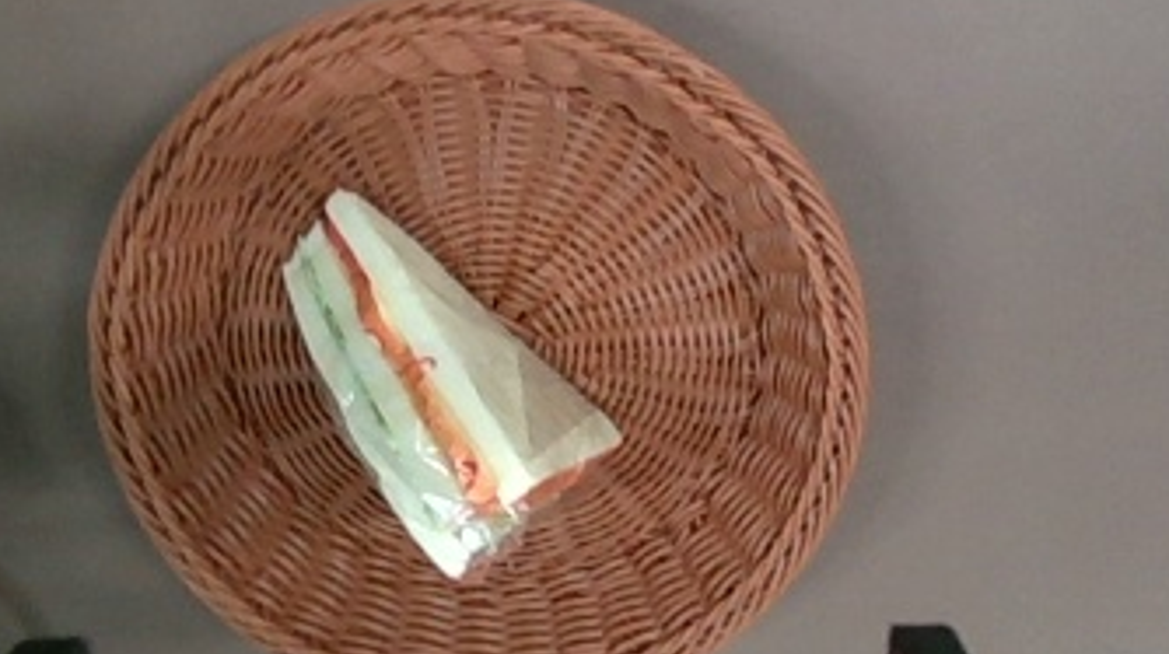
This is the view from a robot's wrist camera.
Question: Should the robot plan a wider path for the basket located at column 694, row 494 than for the sandwich?
Answer: yes

Question: If I'm setting the basket located at column 694, row 494 down, will it need less room than the sandwich?
Answer: no

